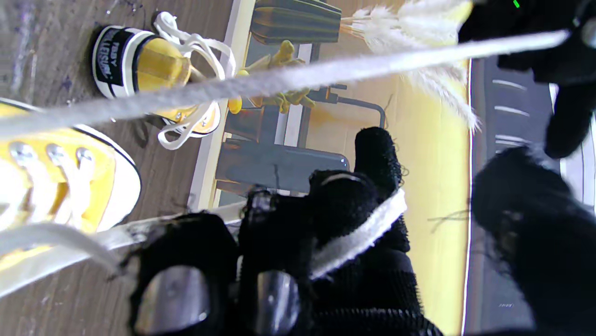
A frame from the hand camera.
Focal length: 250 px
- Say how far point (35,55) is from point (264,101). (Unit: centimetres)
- Estimated: 40.2 centimetres.
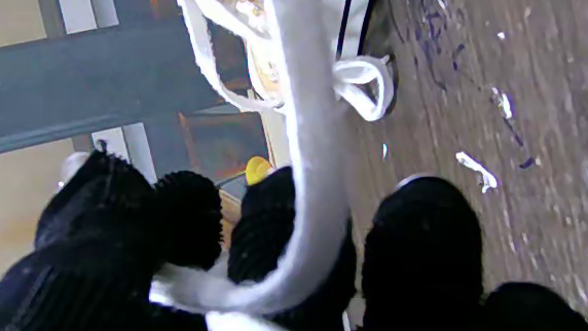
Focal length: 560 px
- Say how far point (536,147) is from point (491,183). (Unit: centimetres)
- Estimated: 2.7 centimetres.
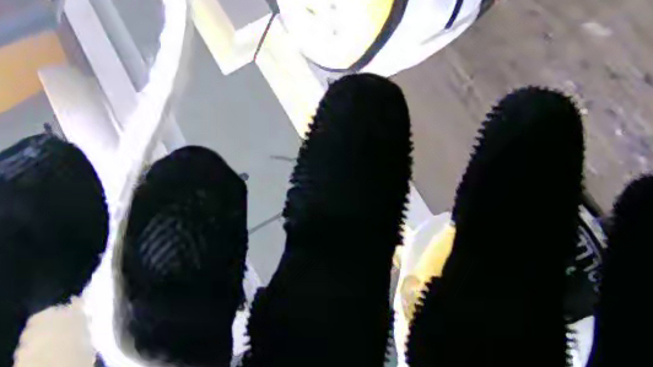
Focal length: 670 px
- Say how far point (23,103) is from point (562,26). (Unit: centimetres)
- Estimated: 52.4 centimetres.
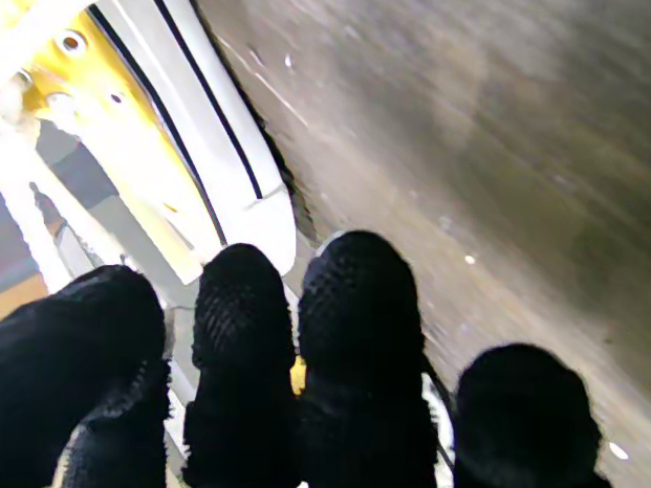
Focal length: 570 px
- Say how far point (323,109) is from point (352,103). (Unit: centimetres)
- Estimated: 2.0 centimetres.
